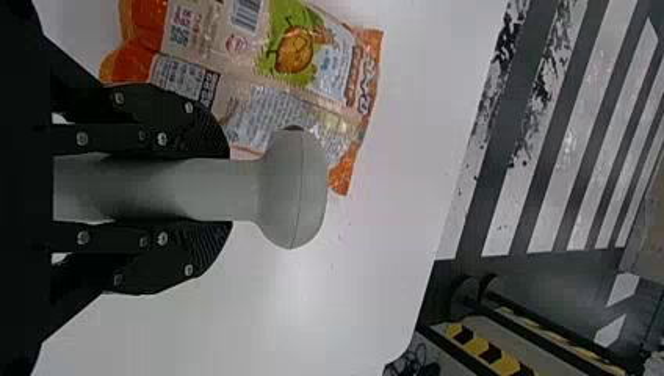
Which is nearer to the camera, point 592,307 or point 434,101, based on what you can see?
point 434,101

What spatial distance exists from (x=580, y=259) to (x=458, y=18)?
4.251 meters

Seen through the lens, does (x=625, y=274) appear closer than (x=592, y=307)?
No

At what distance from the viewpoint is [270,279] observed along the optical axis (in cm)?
37.2

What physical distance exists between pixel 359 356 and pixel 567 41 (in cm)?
261.7

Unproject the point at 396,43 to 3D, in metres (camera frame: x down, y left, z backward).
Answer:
(-0.169, -0.070, -0.399)

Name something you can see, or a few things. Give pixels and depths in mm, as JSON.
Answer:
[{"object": "orange bag", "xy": [321, 118], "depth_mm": 292}]

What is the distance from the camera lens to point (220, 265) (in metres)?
0.332

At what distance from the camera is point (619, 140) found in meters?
3.475

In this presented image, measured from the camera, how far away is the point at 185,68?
0.726 feet

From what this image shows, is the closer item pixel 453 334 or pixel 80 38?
pixel 80 38

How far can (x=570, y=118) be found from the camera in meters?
2.604

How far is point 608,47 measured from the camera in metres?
2.696

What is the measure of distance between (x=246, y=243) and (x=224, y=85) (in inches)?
6.62

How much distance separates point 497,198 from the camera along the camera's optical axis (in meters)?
2.217

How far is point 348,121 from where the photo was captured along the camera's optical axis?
0.311 meters

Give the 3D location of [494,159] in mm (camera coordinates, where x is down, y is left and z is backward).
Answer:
(-168, -955, -2068)

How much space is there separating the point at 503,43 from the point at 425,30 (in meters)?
1.719
